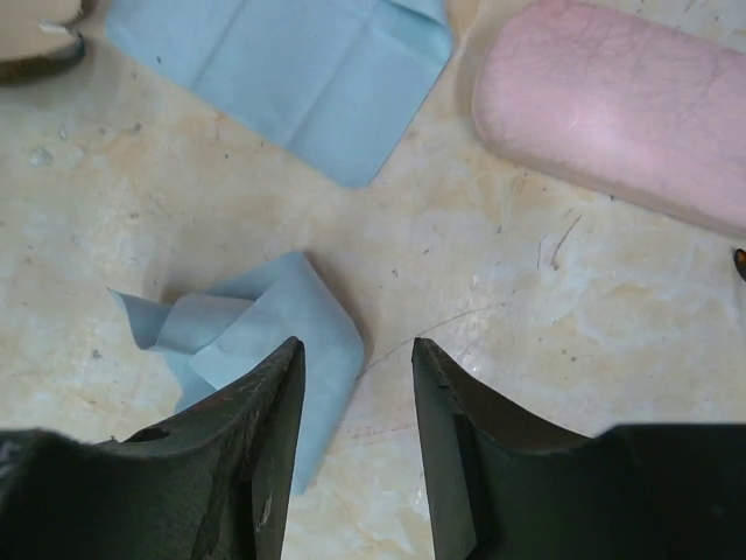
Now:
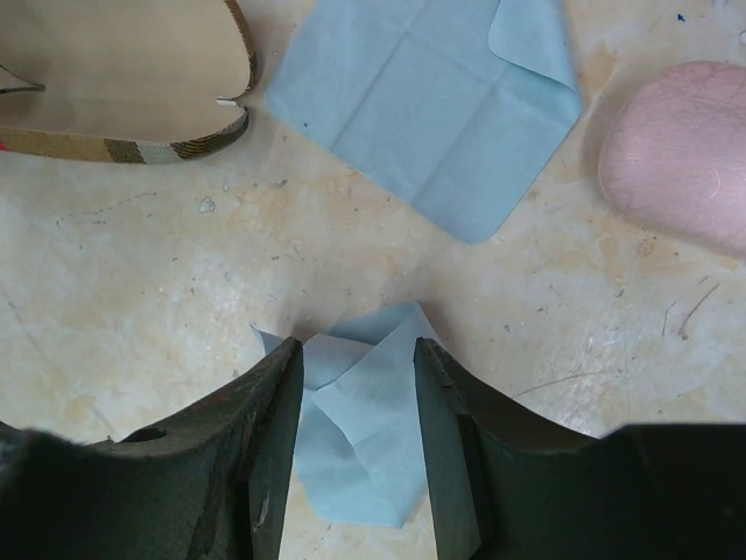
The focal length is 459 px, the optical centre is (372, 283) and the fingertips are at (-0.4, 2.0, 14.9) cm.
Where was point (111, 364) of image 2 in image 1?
out of view
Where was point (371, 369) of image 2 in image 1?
[255, 325]
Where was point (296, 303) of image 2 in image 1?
[164, 265]
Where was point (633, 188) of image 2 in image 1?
[505, 119]
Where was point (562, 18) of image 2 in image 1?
out of view
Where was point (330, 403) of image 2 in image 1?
[211, 366]
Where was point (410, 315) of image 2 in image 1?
[295, 267]
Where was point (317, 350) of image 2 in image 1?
[192, 311]
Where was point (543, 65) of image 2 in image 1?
[415, 3]
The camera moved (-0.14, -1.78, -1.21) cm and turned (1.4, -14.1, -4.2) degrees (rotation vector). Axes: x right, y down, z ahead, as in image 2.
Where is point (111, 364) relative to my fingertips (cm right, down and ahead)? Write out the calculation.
In image 1: out of view, so can't triangulate
Depth ≈ 25.6 cm
Right of the camera ≈ -14.8 cm
Down from the camera ≈ 4.6 cm
Offset = (right, down, depth) - fingertips = (-14.8, 4.6, 25.6) - (-0.4, 2.0, 14.9) = (-14.4, 2.6, 10.7) cm
Between the fingers? no
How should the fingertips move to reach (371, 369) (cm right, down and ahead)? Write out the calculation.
In image 1: (255, 325)
Lens distortion: small
Corrected for the turn = (255, 325) rotated by (-1.4, 14.1, 4.2) degrees = (367, 331)
Shift in y = 331 - 369 = -38 px
Pixels from centre = 331 - 283 = 48 px
Depth = (focal length · move down - pixels from centre · move ahead) / shift = (459 · (-1.78) - 48 · (-1.21)) / (-38) = (-817.02 - (-58.08)) / (-38) = -758.94 / (-38) = 20.0 cm
Right of the camera = (x - centre x) · depth / focal length = (371 - 372) · 20.0 / 459 = 0.0 cm
Down from the camera = (y - centre y) · depth / focal length = (369 - 283) · 20.0 / 459 = 3.7 cm
Offset = (right, down, depth) - fingertips = (0.0, 3.7, 20.0) - (-0.4, 2.0, 14.9) = (0.4, 1.7, 5.1) cm
Between the fingers? no
